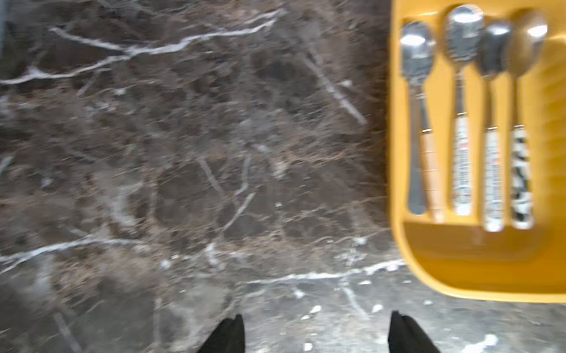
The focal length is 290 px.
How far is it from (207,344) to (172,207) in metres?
0.219

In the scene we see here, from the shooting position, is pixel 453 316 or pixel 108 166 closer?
pixel 453 316

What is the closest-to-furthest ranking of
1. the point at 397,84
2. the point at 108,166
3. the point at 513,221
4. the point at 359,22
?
the point at 397,84 < the point at 513,221 < the point at 359,22 < the point at 108,166

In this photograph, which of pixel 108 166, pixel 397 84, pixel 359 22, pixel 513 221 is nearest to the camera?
pixel 397 84

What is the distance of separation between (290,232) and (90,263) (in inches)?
7.30

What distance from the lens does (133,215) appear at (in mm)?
290

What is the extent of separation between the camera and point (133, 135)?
295 millimetres

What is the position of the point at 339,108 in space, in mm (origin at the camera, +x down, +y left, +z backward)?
(-62, -55, -273)

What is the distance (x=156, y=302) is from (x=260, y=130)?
174 mm

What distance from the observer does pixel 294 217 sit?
27.1cm

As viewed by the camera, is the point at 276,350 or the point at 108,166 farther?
the point at 108,166

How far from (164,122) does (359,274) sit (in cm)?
22.7

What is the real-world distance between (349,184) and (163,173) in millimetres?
175

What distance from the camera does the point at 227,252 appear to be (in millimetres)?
277

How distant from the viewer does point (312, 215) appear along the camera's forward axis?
0.270 meters

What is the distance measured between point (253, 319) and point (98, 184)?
0.617 ft

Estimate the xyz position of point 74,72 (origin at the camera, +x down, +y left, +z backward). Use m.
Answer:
(-0.097, 0.203, -0.307)

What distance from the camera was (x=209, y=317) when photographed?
275 millimetres

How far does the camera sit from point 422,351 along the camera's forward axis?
0.241 ft

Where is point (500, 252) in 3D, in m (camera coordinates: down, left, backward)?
(0.063, -0.192, -0.240)

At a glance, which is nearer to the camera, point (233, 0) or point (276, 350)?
point (276, 350)

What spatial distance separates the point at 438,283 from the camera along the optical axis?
191 mm

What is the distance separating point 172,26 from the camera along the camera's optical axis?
0.298 metres
